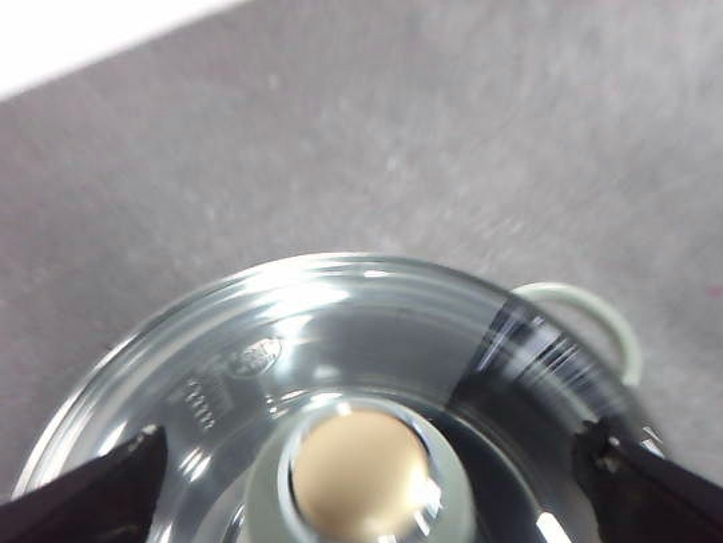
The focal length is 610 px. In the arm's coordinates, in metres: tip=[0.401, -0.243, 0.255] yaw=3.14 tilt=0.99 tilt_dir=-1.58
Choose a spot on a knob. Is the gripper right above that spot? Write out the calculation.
Knob: at (364, 514)
Spot straight below the gripper: (371, 512)
Offset right in the image ≈ -0.002 m
Offset up in the image ≈ 0.000 m
Image right, in the arm's axes = (cos(yaw), sin(yaw)) = (cos(3.14), sin(3.14)) = (-1.000, 0.002)
Image up, in the arm's axes = (-sin(yaw), cos(yaw)) = (-0.002, -1.000)
Move = offset right · image right + offset up · image up = -0.002 · (-1.000, 0.002) + 0.000 · (-0.002, -1.000) = (0.002, 0.000) m
Target = tip + move = (0.401, -0.243) + (0.002, 0.000) = (0.403, -0.243) m
Length of the move = √(0.002² + 0.000²) = 0.002 m
Lined up (within 0.02 m)? 0.002 < 0.02, so yes
